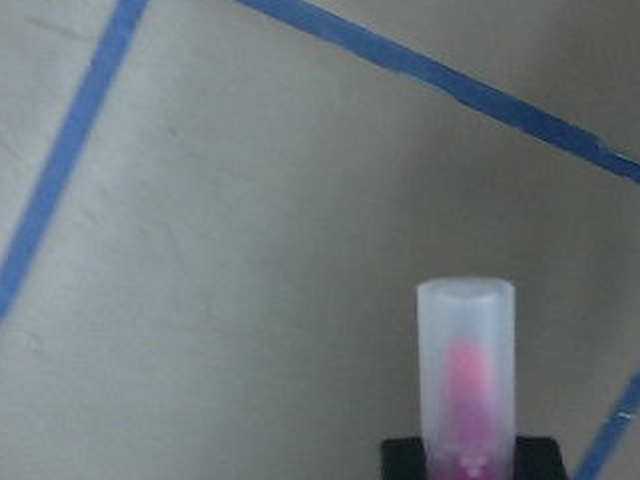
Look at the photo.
Query: What distance is the pale cap at (x=467, y=383) from the camera at? Tell me briefly.
Result: I'd estimate 5.9 inches.
Query: what depth is the surface at (x=475, y=459) at
Tell me briefly.
Result: 5.9 inches, roughly.
Query: Quick one: depth of the surface at (x=178, y=154)? Tell me briefly.
Result: Looks like 13.7 inches.
Query: What distance is the surface at (x=559, y=66) from the camera at? Tell me briefly.
Result: I'd estimate 13.0 inches.
